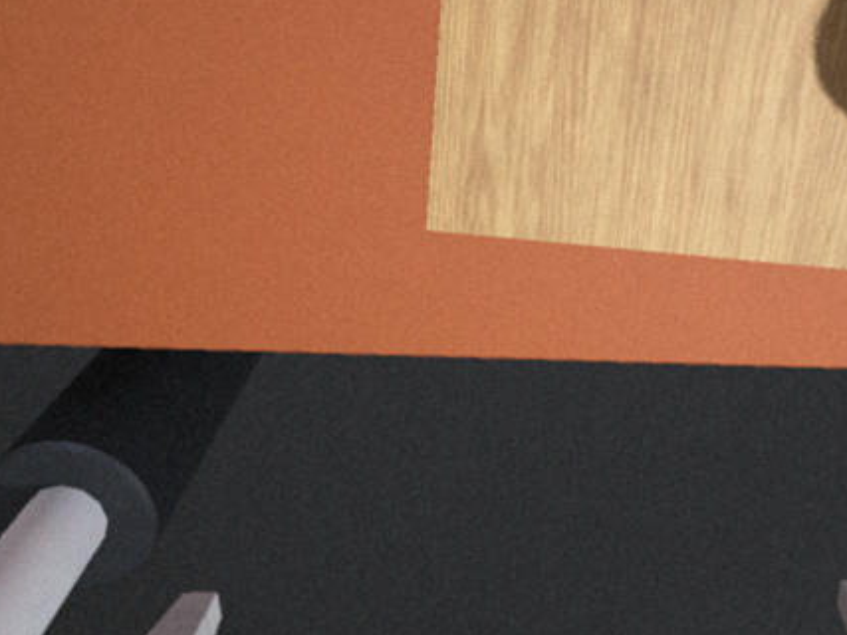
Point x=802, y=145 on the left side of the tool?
No.
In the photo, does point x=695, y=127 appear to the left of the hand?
No.
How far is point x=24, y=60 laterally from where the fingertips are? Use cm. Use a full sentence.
The TCP must translate sideways to align with point x=24, y=60, by 22.4 cm to the left.
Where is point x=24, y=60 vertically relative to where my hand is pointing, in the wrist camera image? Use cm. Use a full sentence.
In the eye-in-hand camera, the up/down gap between the gripper's aim and point x=24, y=60 is 1.7 cm up.
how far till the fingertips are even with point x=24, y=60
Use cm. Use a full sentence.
The along-axis distance from the fingertips to point x=24, y=60 works out to 34.9 cm.
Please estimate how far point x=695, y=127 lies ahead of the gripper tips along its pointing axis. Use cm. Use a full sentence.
Moving straight along its axis, the tool tip reaches the level of point x=695, y=127 after 35.0 cm.
